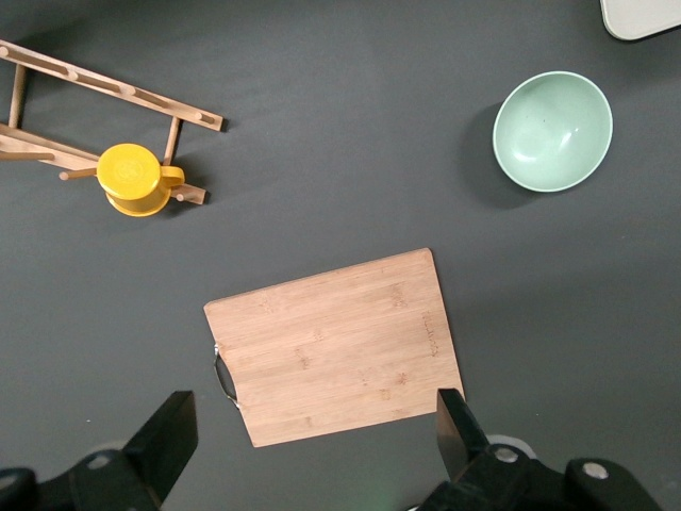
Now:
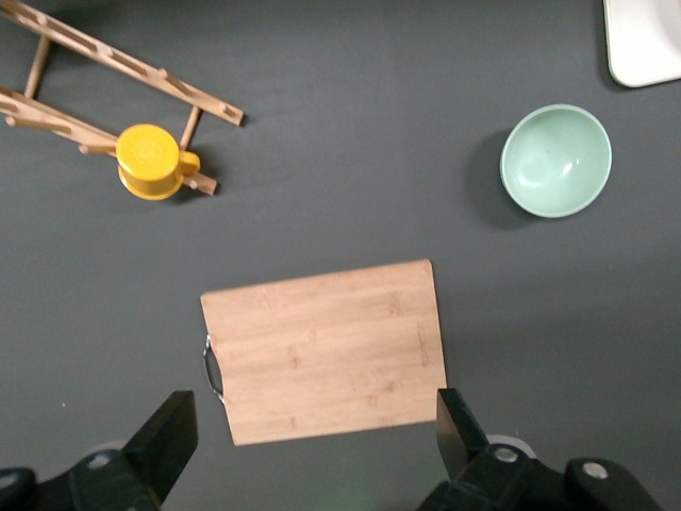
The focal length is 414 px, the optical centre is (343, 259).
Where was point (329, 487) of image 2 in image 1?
[351, 481]
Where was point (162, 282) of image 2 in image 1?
[165, 296]
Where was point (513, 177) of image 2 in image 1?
[508, 153]
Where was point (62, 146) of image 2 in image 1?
[50, 173]
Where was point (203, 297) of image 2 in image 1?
[207, 307]
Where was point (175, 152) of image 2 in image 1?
[156, 168]
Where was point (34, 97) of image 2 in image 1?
[18, 126]
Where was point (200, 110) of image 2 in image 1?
[180, 120]
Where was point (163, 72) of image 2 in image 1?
[131, 89]
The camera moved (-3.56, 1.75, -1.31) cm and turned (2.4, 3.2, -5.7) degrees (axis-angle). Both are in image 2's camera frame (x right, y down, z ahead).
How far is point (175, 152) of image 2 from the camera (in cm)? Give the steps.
Match in image 1: (156, 168)
Lens distortion: small
Without the rotation = (156, 168) rotated by (-2.4, -3.2, 5.7) degrees = (139, 164)
Shift in x = 139 - 175 = -36 px
Pixels from centre = 139 - 343 = -204 px
Depth = (focal length * move right - pixels from centre * move ahead) / shift = (414 * (-3.56) - (-204) * (-1.31)) / (-36) = (-1473.84 - 267.24) / (-36) = -1741.08 / (-36) = 48.4 cm
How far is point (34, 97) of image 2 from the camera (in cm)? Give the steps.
Match in image 1: (18, 126)
Lens distortion: small
Without the rotation = (18, 126) rotated by (-2.4, -3.2, 5.7) degrees = (-1, 106)
Shift in x = -1 - 34 = -35 px
Pixels from centre = -1 - 343 = -344 px
Depth = (focal length * move right - pixels from centre * move ahead) / shift = (414 * (-3.56) - (-344) * (-1.31)) / (-35) = (-1473.84 - 450.64) / (-35) = -1924.48 / (-35) = 55.0 cm
